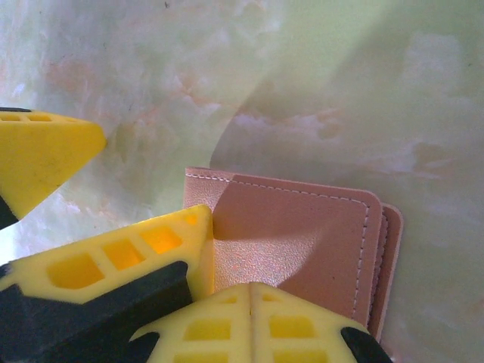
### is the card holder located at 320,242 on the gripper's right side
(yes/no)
Yes.

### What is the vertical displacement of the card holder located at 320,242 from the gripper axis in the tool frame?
Up: 1.8 cm.

